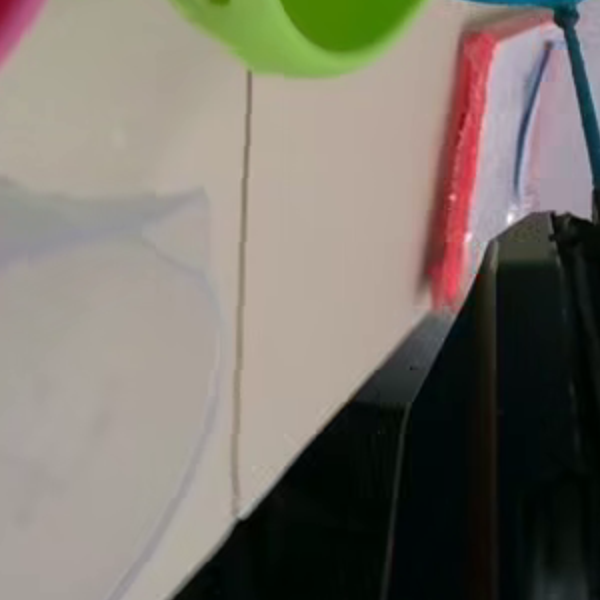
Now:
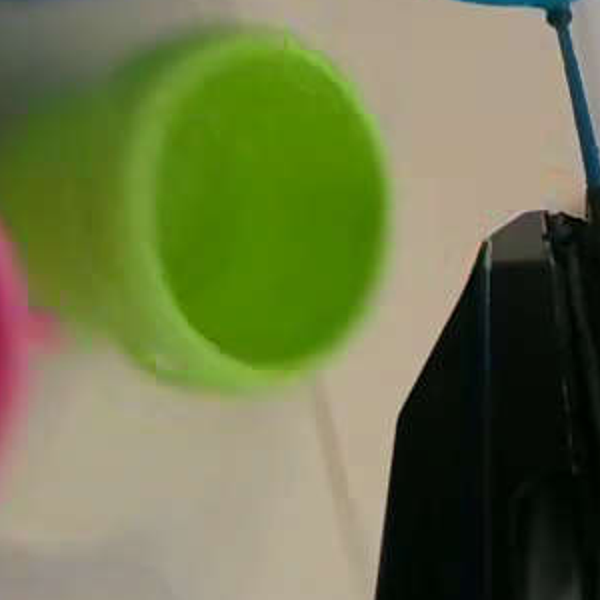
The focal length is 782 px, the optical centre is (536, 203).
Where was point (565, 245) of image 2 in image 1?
on the gripper
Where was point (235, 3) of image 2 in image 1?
out of view
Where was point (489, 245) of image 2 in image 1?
on the gripper
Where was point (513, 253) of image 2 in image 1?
on the gripper
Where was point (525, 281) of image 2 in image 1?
on the gripper
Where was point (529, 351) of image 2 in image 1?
on the gripper
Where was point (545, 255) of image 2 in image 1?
on the gripper
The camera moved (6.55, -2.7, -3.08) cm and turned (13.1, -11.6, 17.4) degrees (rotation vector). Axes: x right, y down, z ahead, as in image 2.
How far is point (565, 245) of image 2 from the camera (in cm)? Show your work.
Match in image 1: it moves with the camera, so can't triangulate
Depth by eye ≈ 8.1 cm
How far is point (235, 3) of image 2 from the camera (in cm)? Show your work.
Match in image 1: out of view, so can't triangulate
Depth by eye ≈ 31.6 cm
